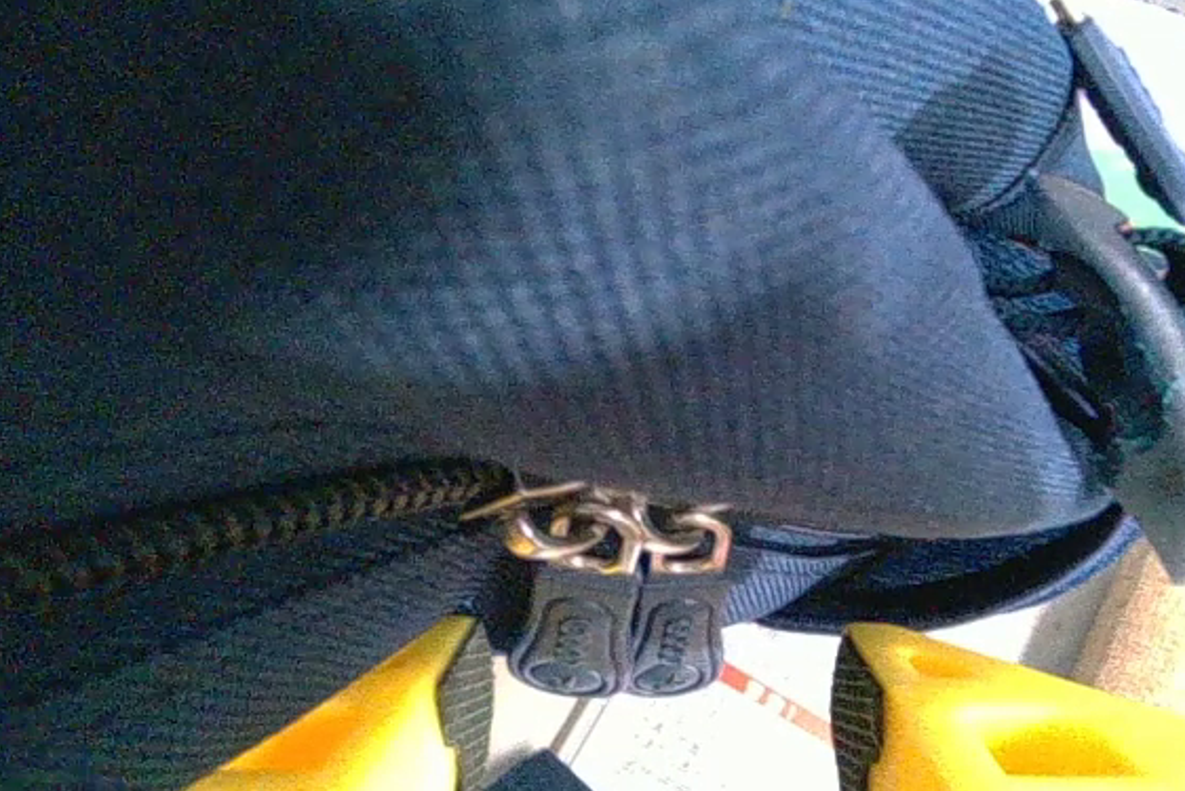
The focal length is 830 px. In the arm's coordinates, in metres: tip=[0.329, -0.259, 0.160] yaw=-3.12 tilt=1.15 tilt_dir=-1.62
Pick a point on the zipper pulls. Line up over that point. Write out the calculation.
Zipper pulls: at (616, 625)
Spot straight below the gripper: (649, 691)
Gap right in the image ≈ -0.005 m
Gap up in the image ≈ 0.006 m
Image right, in the arm's axes = (cos(yaw), sin(yaw)) = (cos(-3.12), sin(-3.12)) = (-1.000, -0.022)
Image up, in the arm's axes = (-sin(yaw), cos(yaw)) = (0.022, -1.000)
Move = gap right × image right + gap up × image up = -0.005 × (-1.000, -0.022) + 0.006 × (0.022, -1.000) = (0.005, -0.006) m
Target = tip + move = (0.329, -0.259) + (0.005, -0.006) = (0.334, -0.265) m
Distance to move = √(0.005² + (-0.006)²) = 0.008 m
Lined up before the move (within 0.02 m)? 0.008 < 0.02, so yes
